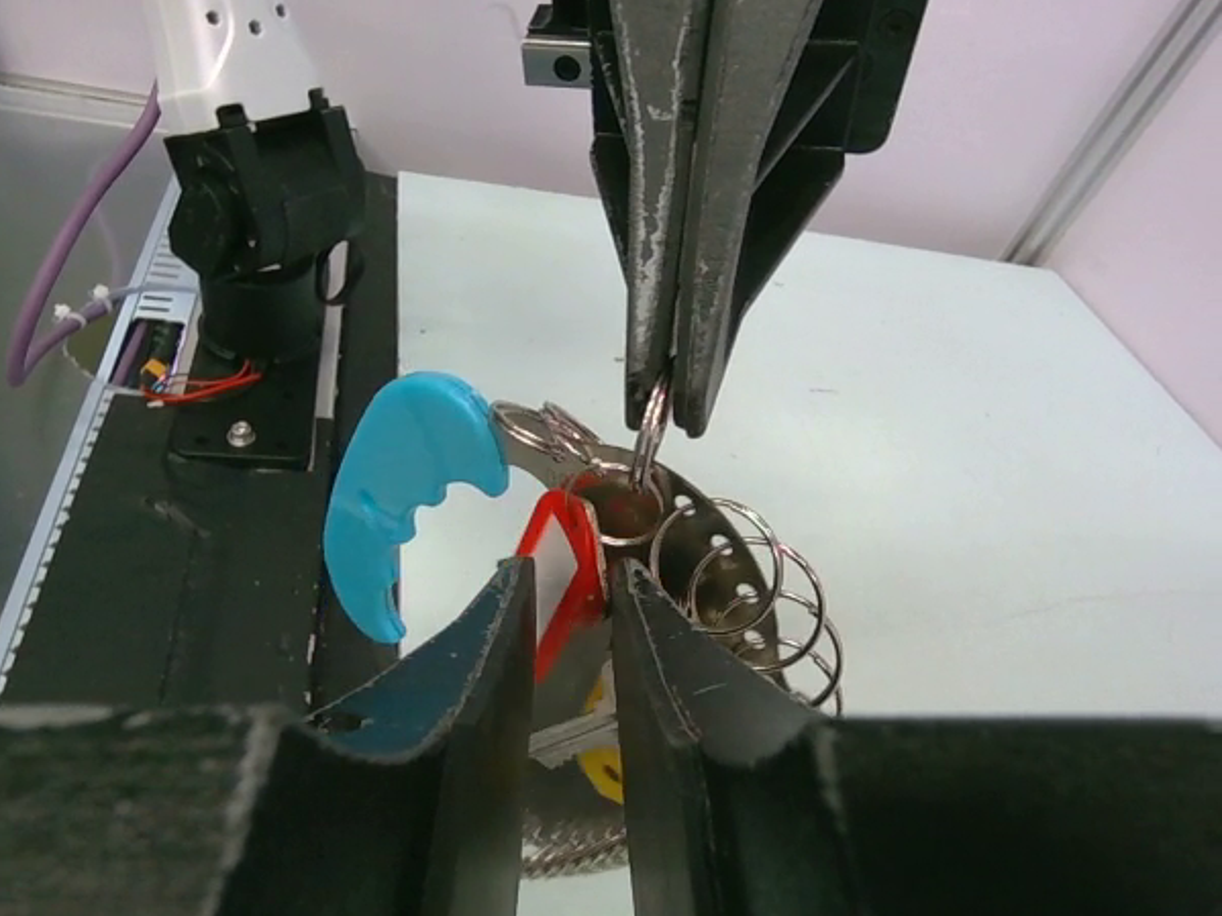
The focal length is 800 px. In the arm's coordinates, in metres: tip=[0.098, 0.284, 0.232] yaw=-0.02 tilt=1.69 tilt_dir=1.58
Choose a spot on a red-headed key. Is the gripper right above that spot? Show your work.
Red-headed key: pixel (562, 535)
Spot straight below the gripper: (572, 574)
Offset right in the image: about -0.004 m
Offset up in the image: about 0.004 m
Image right, in the arm's axes = (cos(yaw), sin(yaw)) = (cos(-0.02), sin(-0.02)) = (1.000, -0.020)
Image up, in the arm's axes = (-sin(yaw), cos(yaw)) = (0.020, 1.000)
Move = offset right * image right + offset up * image up = -0.004 * (1.000, -0.020) + 0.004 * (0.020, 1.000) = (-0.004, 0.004) m
Goal = tip + move = (0.098, 0.284) + (-0.004, 0.004) = (0.094, 0.288) m
Length of the move = sqrt((-0.004)^2 + 0.004^2) = 0.006 m
Lined up (within 0.02 m)? 0.006 < 0.02, so yes
